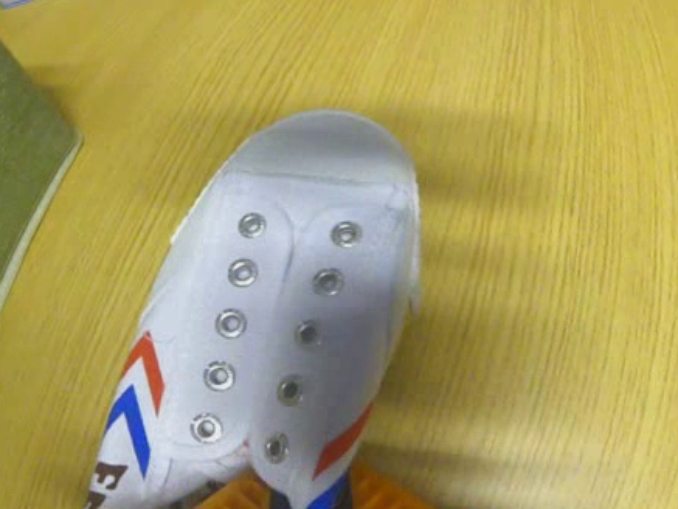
Question: What's the z-distance of point x=337, y=508 from the camera?
Answer: Point x=337, y=508 is at a depth of 11.6 cm.

Question: What distance separates point x=643, y=200 from the camera?
Answer: The z-distance from the camera to point x=643, y=200 is 20.2 cm.

Question: Compute the norm of the vector from point x=643, y=200 to point x=301, y=380.
Answer: The real-world distance between point x=643, y=200 and point x=301, y=380 is approximately 17.8 cm.

Question: I need to know which is nearer the camera, point x=301, y=380 or point x=596, y=41.
Answer: Between point x=301, y=380 and point x=596, y=41, the one that comes first in depth is point x=301, y=380.

Question: Depth of point x=67, y=28 from the viewer?
Answer: The distance from the camera to point x=67, y=28 comes out to 32.6 cm.

Question: Depth reading at point x=326, y=44?
Answer: Point x=326, y=44 is at a depth of 27.2 cm.

